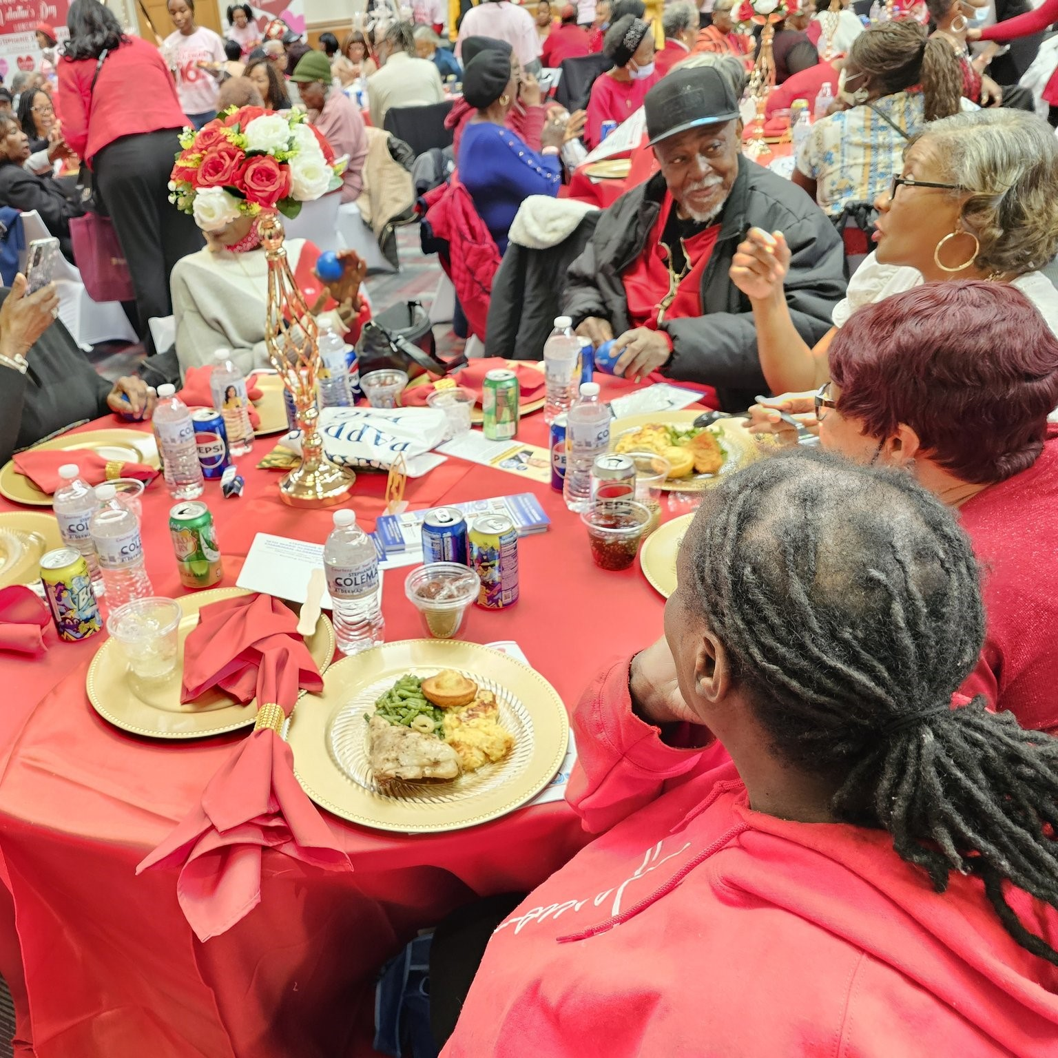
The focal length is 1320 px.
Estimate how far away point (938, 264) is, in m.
2.27
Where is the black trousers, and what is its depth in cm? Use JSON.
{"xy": [145, 218], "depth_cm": 449.2}
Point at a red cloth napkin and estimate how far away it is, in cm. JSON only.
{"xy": [251, 773], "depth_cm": 161.4}
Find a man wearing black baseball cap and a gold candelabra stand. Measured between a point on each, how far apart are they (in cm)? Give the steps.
Man wearing black baseball cap: at (696, 248), depth ≈ 295.8 cm
Gold candelabra stand: at (297, 376), depth ≈ 223.6 cm
Gap in the image plane ≈ 85.3 cm
Depth gap = 295.8 - 223.6 = 72.2 cm
Straight-line distance = √(gap in the image plane² + depth gap²) = √(85.3² + 72.2²) = 111.8 cm
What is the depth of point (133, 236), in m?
4.50
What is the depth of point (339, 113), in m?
5.61
